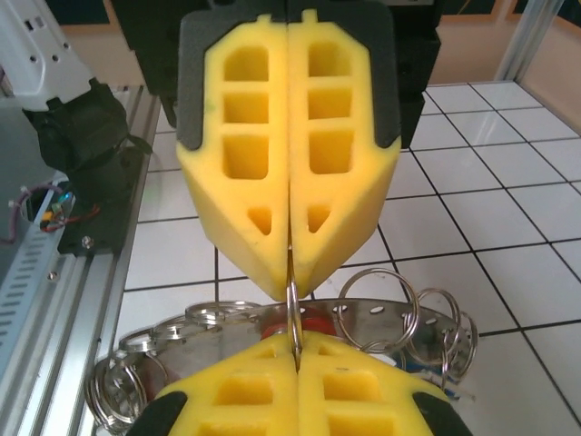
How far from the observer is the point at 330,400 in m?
0.07

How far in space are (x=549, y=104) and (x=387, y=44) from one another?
2.584 feet

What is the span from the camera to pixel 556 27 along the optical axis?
667mm

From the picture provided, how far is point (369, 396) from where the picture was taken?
0.07m

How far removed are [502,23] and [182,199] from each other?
70.4 cm

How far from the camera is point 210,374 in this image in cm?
7.0

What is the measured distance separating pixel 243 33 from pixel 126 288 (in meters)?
0.36

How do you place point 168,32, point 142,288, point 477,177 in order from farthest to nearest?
point 477,177 > point 142,288 > point 168,32

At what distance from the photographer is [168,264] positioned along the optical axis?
403 mm

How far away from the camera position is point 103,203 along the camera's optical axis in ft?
1.46

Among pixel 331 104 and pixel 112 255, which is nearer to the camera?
pixel 331 104

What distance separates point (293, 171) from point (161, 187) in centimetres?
45.1

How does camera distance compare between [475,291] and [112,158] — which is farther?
[112,158]

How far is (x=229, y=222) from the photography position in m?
0.08

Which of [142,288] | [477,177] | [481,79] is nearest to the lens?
[142,288]

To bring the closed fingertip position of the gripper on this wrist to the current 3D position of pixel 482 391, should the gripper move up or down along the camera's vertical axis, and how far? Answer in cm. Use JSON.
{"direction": "down", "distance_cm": 11.6}

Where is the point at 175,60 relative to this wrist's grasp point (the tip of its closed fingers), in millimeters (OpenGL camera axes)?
(-39, 87, -23)

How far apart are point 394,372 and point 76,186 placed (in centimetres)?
45.4

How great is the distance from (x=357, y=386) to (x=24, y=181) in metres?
0.58

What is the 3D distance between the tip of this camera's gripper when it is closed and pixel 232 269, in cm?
31.4

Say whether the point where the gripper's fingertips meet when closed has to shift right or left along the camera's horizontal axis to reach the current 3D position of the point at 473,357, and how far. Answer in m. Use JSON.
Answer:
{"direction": "right", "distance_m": 0.158}

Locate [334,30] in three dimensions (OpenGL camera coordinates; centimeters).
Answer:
(1.1, 4.6, -8.6)

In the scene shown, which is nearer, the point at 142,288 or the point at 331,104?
the point at 331,104

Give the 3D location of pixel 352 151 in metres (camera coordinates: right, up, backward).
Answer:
(0.014, 0.016, -0.081)

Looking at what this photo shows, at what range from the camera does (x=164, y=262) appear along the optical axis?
406 millimetres

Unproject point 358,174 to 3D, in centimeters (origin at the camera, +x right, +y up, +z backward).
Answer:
(1.5, 1.0, -7.8)

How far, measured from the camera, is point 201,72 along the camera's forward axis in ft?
0.28
